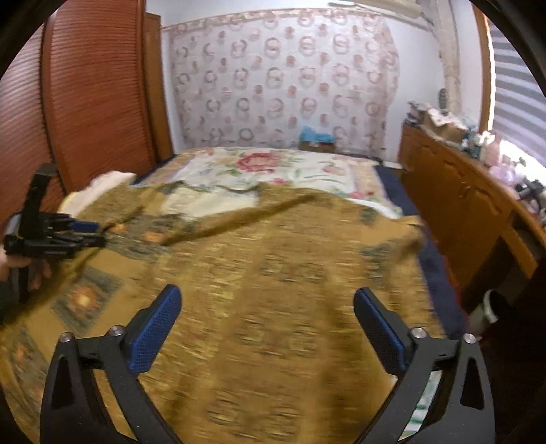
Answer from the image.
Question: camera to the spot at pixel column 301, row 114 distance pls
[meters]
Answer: 1.813

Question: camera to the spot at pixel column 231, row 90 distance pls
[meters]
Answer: 1.746

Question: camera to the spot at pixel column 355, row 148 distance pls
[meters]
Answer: 1.845

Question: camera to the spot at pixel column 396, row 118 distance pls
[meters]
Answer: 1.594

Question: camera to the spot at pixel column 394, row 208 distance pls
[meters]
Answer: 0.795

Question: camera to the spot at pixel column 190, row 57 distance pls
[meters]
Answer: 1.533

